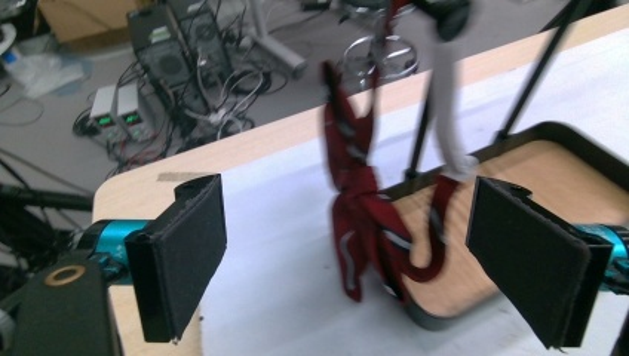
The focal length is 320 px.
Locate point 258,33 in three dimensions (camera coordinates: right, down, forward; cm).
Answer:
(-29.5, -76.4, 169.5)

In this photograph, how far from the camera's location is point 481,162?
0.276 meters

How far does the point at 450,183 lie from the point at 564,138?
0.640ft

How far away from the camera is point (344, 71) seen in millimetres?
1483

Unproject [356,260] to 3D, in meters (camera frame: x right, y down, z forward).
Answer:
(0.025, 0.050, 0.195)

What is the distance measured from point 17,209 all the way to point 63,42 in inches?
58.78

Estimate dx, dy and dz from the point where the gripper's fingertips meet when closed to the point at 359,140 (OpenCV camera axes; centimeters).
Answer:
(1.4, -2.7, 5.3)

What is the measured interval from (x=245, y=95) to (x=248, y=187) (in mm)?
1287

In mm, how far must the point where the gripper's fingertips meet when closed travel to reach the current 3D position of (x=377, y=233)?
58

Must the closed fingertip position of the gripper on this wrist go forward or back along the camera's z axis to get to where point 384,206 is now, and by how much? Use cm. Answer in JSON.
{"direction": "forward", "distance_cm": 5.1}

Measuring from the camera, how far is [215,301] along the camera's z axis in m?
0.233

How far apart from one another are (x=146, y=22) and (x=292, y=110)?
0.670 meters

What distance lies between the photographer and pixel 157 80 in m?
1.239

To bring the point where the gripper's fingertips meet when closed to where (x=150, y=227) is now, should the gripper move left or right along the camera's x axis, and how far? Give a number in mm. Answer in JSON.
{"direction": "left", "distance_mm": 45}

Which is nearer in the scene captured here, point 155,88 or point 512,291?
point 512,291

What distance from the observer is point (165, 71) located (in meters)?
1.226

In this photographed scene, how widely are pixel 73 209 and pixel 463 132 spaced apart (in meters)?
1.056

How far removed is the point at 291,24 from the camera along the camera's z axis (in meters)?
1.924

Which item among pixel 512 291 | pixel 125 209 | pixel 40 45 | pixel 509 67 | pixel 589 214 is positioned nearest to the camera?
pixel 512 291

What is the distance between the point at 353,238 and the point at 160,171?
0.251 meters

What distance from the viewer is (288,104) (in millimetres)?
1439

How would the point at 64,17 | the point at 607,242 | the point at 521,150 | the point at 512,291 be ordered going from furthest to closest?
1. the point at 64,17
2. the point at 521,150
3. the point at 512,291
4. the point at 607,242

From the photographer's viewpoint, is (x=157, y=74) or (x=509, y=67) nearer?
(x=509, y=67)

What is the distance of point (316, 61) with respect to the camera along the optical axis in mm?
1630

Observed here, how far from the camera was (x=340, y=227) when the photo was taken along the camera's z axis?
194 mm

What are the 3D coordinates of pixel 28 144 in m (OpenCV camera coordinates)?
(-1.291, -0.151, 1.443)

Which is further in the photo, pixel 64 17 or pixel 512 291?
pixel 64 17
